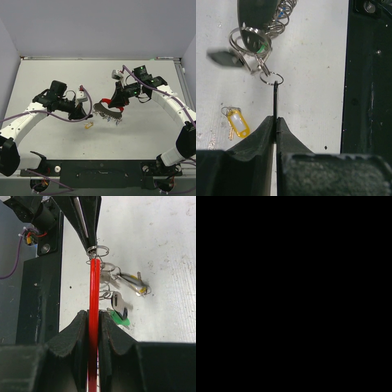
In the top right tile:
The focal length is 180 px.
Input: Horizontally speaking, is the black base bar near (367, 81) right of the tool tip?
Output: yep
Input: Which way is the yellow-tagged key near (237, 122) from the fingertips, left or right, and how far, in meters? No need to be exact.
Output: For the yellow-tagged key near (237, 122): 0.07 meters left.
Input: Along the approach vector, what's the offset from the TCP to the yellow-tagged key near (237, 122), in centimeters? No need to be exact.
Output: About 7 centimeters, forward only.
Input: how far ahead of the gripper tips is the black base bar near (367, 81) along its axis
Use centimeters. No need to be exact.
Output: Around 18 centimeters forward.
